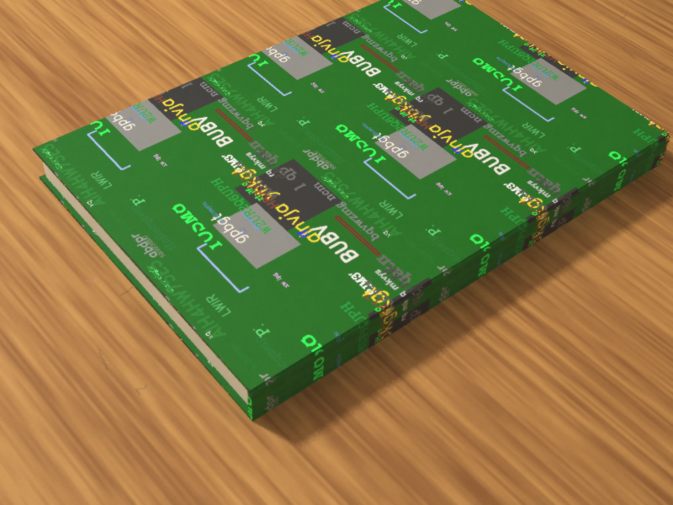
i need the depth for the book at (342, 184)
Answer in m. Roughly is fine. Reply in plain English. From where the picture was taken, the book at (342, 184) is about 0.34 m away.
The spot at (109, 73) — depth in m? Roughly is fine. Reply in plain English. The camera's distance to the spot at (109, 73) comes out to 0.40 m.
Where along the depth axis is the spot at (159, 109), counting from the camera in m? Roughly is fine. Reply in plain English. The spot at (159, 109) lies at roughly 0.36 m from the camera.
In three-dimensional space, how far apart are the book at (342, 184) and the spot at (28, 194) in m? Roughly is fine. Reply in plain English. The 3D distance between the book at (342, 184) and the spot at (28, 194) comes to 0.11 m.
Depth estimate for the spot at (28, 326), please. Answer in m. Roughly is fine. Reply in plain English. From the look of it, the spot at (28, 326) is 0.31 m from the camera.
